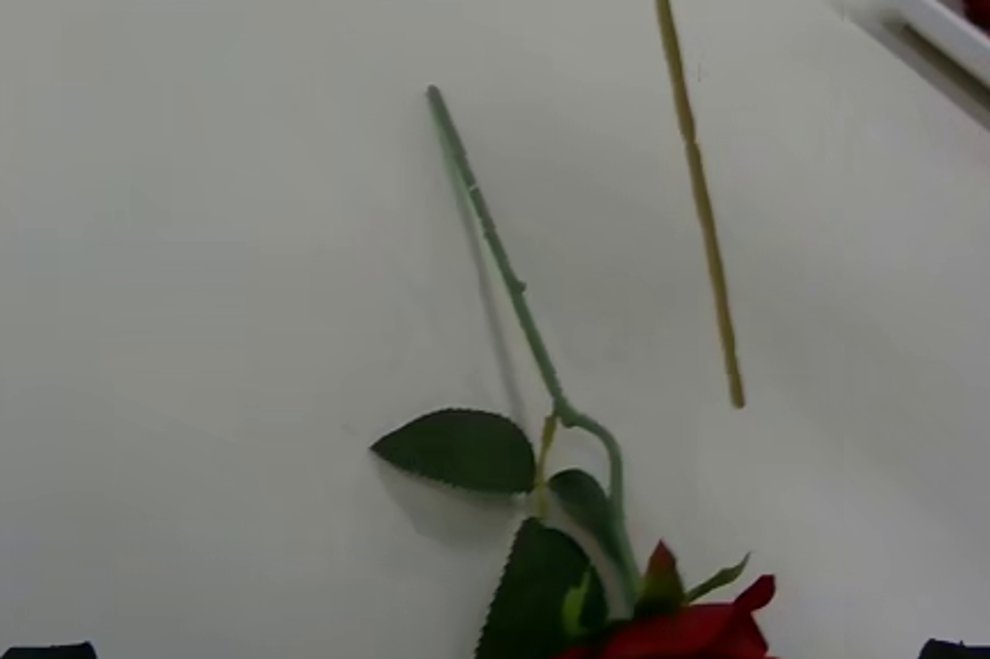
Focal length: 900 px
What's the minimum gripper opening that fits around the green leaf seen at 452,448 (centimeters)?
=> 2.7 centimeters
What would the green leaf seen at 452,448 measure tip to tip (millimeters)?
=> 51 millimeters
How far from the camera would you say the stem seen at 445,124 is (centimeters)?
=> 43.8 centimeters
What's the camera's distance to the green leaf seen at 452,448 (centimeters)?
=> 30.7 centimeters
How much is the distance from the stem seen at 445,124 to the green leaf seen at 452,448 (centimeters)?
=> 18.3 centimeters
